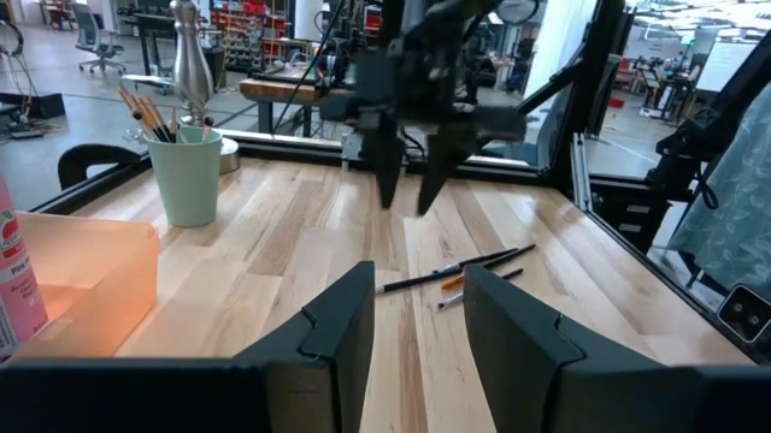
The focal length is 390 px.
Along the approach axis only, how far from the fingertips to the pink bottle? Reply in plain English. To be level with the pink bottle, the gripper must still advance 12.7cm.
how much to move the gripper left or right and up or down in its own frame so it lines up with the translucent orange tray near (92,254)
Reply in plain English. Aligning the claw with the translucent orange tray near (92,254) in the gripper frame takes 27.4cm to the left and 8.9cm down.
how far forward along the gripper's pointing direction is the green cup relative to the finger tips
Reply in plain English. In the gripper's forward direction, the gap from the tips to the green cup measures 33.4cm.
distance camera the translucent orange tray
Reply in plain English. Along the camera's viewing axis, the translucent orange tray is 34.3cm out.
